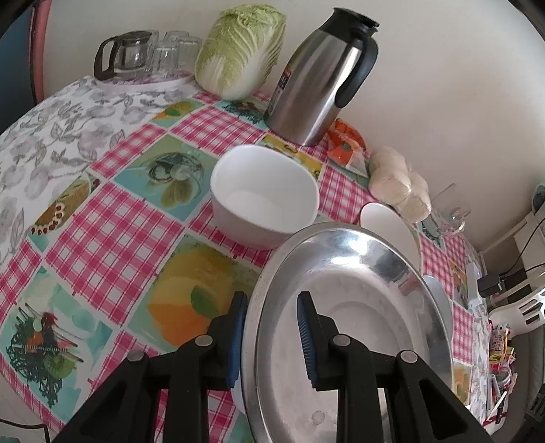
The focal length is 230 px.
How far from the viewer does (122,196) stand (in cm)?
22.1

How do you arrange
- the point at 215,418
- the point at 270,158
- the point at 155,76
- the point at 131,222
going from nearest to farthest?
1. the point at 215,418
2. the point at 131,222
3. the point at 270,158
4. the point at 155,76

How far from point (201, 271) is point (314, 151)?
0.315 m

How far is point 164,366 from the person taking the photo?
6.3 cm

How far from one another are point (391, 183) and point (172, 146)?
1.201 feet

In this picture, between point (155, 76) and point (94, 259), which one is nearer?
point (94, 259)

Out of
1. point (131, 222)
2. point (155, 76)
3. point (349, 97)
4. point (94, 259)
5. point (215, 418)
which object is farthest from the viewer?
point (155, 76)

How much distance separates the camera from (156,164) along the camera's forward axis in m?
0.264

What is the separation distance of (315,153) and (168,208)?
0.945 feet

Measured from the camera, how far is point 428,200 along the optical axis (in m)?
0.372

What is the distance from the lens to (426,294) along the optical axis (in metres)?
0.167

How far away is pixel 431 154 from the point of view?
1.588 feet

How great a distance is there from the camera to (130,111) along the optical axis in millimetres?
306

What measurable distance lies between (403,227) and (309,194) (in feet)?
0.529

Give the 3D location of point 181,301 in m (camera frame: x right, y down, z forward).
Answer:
(-0.085, 0.073, 0.188)

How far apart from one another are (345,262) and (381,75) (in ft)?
1.609

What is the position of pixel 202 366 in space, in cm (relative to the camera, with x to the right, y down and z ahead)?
(-2.4, 4.9, 6.3)

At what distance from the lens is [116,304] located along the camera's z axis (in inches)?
6.33

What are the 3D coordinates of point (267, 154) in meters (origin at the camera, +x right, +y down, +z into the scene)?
(-0.006, -0.078, 0.256)

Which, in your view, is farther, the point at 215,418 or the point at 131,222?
the point at 131,222

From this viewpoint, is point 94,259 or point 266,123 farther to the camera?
point 266,123

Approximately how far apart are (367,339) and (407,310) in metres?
0.054

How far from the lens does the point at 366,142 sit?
539mm
